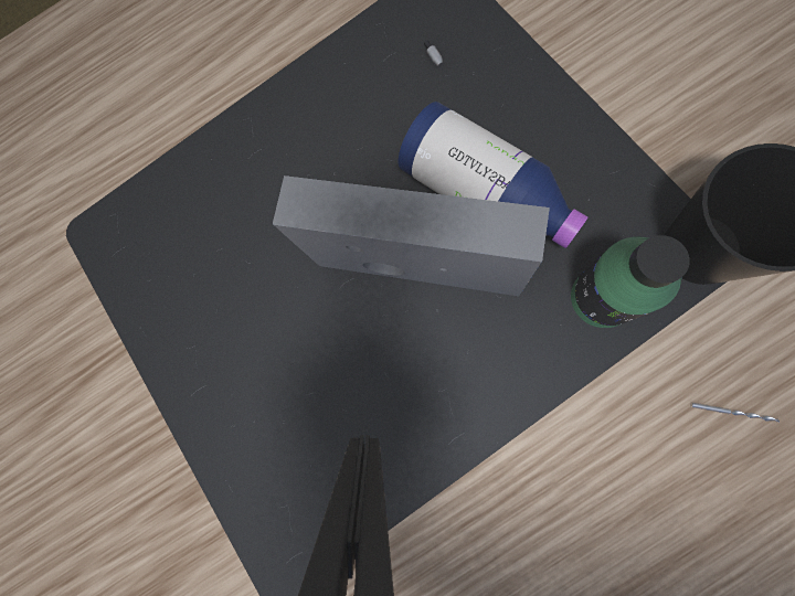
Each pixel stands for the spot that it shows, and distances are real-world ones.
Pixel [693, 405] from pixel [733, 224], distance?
~6 in.

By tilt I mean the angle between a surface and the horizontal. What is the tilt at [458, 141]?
~0°.

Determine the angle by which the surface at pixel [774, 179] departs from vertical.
~8°.

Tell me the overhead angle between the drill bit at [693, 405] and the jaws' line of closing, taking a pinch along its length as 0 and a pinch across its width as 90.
~10°.

